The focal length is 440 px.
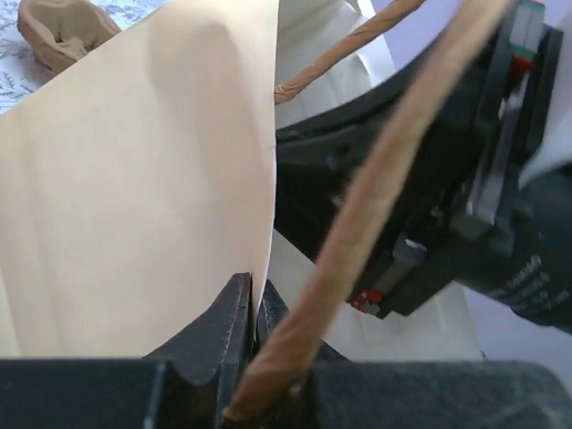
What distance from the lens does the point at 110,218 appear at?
18.0 cm

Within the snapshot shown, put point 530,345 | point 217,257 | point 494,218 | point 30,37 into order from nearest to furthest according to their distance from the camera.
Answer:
point 494,218 → point 217,257 → point 30,37 → point 530,345

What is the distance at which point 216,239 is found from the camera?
15.3cm

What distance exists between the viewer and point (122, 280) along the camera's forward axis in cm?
17.4

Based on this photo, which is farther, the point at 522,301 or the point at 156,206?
the point at 156,206

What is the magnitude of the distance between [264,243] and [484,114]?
0.07 metres

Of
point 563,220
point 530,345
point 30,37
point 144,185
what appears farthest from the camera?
point 530,345

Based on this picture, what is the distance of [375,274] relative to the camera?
0.15 m

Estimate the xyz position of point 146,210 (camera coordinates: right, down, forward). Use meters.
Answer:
(-0.056, -0.002, 0.172)

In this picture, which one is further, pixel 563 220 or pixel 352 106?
pixel 352 106

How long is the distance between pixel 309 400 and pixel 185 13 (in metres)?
0.16

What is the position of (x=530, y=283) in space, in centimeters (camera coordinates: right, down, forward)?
(7.4, 2.1, 13.5)

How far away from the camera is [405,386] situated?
3.3 centimetres

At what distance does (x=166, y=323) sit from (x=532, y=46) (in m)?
0.15

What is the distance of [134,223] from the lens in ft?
0.57

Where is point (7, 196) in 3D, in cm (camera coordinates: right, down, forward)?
(-14.1, -0.9, 21.0)

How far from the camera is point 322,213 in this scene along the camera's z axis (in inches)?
6.95

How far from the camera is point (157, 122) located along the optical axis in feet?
0.56

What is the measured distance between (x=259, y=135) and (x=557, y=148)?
0.265 feet

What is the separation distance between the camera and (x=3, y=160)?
21.3cm

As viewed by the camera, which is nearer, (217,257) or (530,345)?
(217,257)

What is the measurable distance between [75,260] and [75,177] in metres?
0.04

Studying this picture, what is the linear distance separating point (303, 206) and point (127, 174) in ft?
0.24
